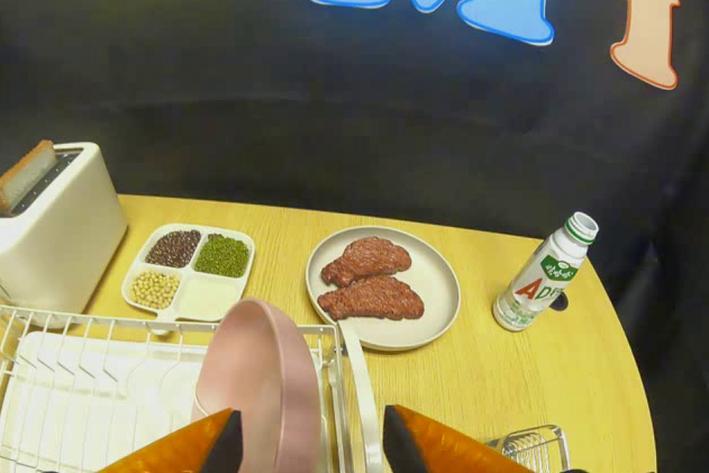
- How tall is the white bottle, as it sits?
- 7.9 in.
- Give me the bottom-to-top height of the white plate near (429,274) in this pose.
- 1.1 in.
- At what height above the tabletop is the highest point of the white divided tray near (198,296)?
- 0.8 in.
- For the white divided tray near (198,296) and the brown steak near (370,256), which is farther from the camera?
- The brown steak.
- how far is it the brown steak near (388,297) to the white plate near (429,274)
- 3.7 in.
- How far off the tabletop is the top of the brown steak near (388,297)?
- 1.0 in.
